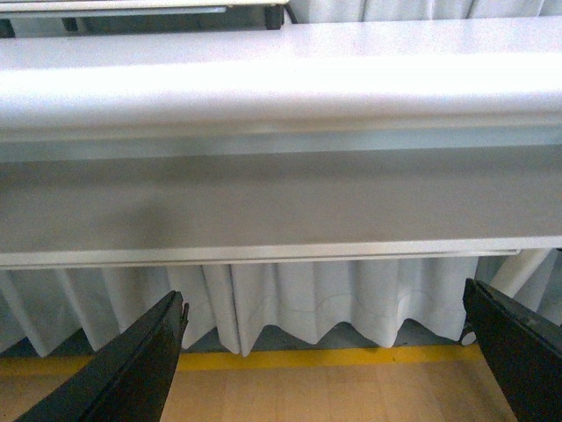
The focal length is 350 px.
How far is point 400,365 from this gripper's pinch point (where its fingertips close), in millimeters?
854

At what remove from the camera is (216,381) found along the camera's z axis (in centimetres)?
82.6

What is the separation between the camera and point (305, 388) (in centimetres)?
80.7

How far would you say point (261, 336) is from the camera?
0.884m

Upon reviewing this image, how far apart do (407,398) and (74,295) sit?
2.568 ft

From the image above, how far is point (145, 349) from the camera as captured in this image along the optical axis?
7.6 centimetres

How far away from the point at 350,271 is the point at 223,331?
328mm

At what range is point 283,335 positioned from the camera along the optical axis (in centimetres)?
88.4

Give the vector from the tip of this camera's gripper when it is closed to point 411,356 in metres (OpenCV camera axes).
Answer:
(0.308, 0.320, 0.743)

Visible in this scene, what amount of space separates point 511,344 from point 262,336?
0.855 m

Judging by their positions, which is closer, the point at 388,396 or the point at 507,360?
the point at 507,360

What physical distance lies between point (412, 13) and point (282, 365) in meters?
0.763

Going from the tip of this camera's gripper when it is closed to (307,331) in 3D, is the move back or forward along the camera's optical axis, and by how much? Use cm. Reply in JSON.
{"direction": "forward", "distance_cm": 74.5}

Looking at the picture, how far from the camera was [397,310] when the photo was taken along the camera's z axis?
81.3 centimetres

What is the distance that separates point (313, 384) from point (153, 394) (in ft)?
2.691

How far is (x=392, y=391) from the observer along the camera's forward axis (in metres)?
0.796

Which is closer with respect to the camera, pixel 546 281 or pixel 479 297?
pixel 479 297

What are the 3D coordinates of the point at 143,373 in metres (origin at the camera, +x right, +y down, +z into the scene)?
(-0.030, 0.035, 0.076)

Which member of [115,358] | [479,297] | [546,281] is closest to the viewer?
[115,358]

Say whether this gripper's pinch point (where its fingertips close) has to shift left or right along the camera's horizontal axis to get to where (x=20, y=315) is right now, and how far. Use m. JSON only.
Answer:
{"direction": "left", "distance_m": 0.602}

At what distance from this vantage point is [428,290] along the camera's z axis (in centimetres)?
79.5

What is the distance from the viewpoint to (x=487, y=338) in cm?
8.8

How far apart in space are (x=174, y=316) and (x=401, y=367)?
2.855 feet

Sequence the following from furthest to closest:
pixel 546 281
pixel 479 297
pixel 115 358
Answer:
pixel 546 281 > pixel 479 297 > pixel 115 358

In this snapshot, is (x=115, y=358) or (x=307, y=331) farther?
(x=307, y=331)

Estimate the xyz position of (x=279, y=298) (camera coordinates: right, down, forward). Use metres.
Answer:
(-0.004, 0.193, 0.811)

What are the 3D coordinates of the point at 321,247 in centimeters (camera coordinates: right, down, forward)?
(4.9, 3.9, 42.5)
